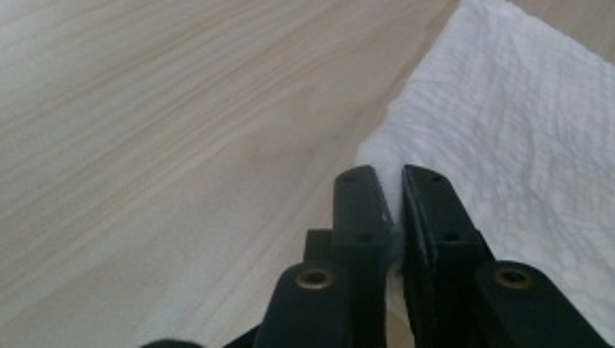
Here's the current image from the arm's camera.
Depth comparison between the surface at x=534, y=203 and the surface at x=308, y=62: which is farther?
surface at x=308, y=62

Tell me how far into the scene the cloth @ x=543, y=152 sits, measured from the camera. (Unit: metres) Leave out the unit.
0.221

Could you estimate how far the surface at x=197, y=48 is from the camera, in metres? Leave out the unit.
0.224

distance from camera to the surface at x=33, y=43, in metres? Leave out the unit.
0.203

